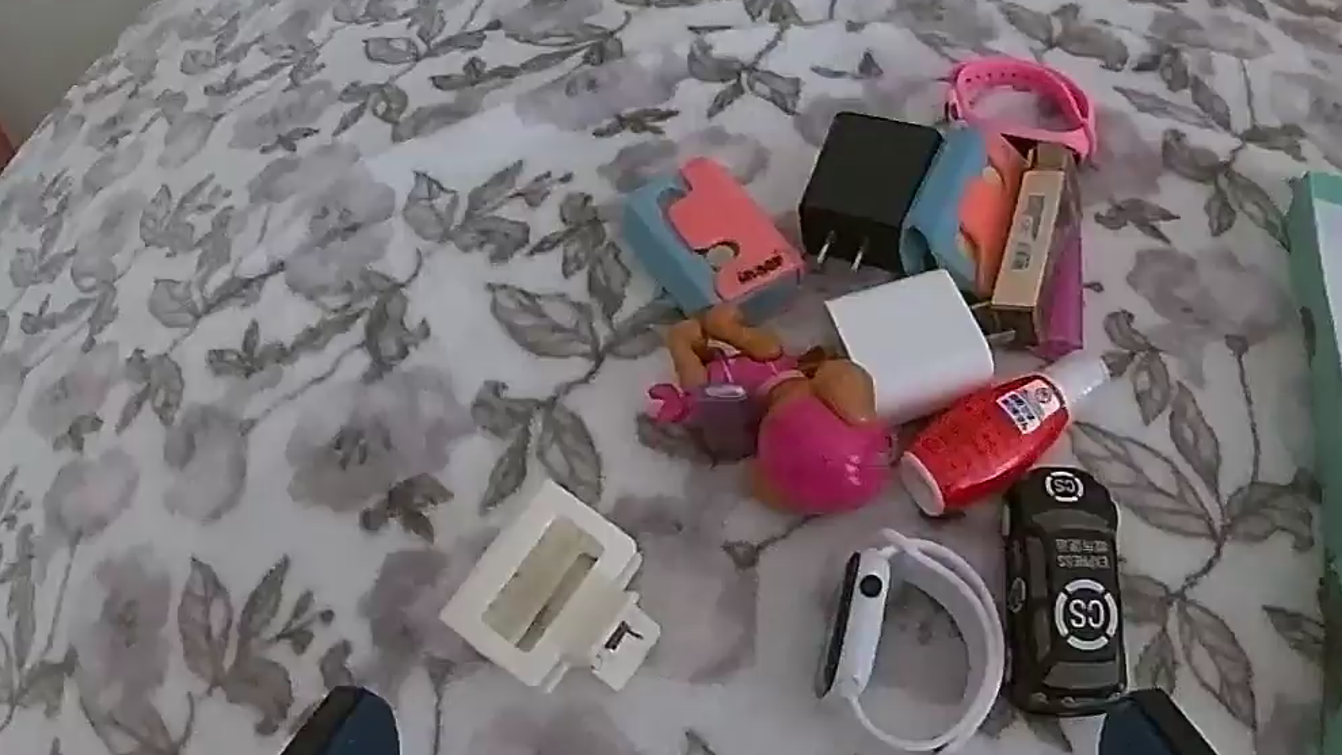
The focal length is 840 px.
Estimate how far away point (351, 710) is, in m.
0.093
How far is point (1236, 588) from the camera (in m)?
0.226
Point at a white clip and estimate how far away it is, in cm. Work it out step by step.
Position in the image: (546, 605)
Opposite edges: (491, 546), (642, 660)
Size in the image = sqrt((642 - 491)^2 + (660 - 546)^2) = 189 px
True size ≈ 5.5 cm
Depth = focal length * true size / size in the image = 840 * 5.5 / 189 = 24.4 cm
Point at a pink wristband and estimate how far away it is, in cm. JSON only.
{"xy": [984, 72], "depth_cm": 32.5}
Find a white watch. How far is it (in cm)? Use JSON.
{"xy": [917, 563], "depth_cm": 22.4}
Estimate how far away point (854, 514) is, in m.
0.253
